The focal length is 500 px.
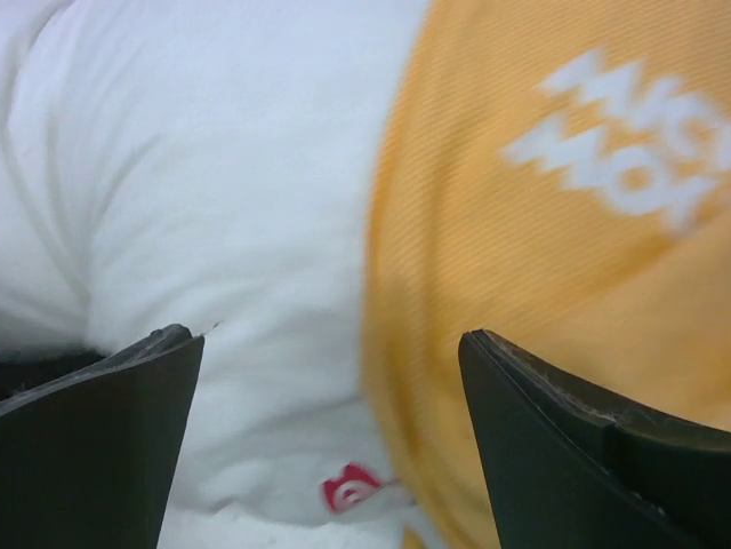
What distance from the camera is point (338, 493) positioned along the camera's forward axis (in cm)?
23.5

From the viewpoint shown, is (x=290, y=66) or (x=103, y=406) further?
(x=290, y=66)

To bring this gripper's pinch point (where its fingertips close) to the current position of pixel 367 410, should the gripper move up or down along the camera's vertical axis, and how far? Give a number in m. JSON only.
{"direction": "down", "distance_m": 0.040}

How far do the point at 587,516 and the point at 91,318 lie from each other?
10.88 inches

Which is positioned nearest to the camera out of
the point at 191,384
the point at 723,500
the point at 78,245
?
the point at 723,500

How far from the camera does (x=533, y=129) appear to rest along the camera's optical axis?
185 millimetres

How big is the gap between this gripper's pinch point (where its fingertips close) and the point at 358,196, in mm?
67

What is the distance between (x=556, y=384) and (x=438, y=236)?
96mm

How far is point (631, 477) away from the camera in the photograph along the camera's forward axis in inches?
2.41

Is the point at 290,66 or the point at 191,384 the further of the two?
the point at 290,66

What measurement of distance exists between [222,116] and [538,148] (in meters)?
0.13

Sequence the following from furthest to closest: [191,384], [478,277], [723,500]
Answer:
[478,277] → [191,384] → [723,500]

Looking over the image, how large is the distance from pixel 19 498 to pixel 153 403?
0.04 meters

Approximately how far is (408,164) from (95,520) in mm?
148

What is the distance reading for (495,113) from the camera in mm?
187

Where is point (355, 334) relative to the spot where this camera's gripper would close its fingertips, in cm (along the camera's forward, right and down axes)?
(5.2, 0.8, 0.6)

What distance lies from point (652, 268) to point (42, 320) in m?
0.32

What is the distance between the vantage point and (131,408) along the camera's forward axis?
9.3 centimetres

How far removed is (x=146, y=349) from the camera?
0.11 metres

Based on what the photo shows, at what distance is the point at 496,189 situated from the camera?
7.21 inches

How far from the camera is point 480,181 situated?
0.18m

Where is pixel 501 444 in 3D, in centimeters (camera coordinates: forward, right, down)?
(10.6, 2.9, 3.6)

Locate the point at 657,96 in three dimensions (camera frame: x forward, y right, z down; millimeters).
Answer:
(189, 108, -66)

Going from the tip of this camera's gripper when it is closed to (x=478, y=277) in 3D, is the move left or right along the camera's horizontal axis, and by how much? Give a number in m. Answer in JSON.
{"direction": "right", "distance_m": 0.052}

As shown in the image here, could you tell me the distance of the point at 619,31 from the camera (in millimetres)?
192

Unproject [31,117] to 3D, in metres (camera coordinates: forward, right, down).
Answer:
(0.267, -0.189, -0.089)

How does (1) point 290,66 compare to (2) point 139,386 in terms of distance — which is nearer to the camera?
(2) point 139,386
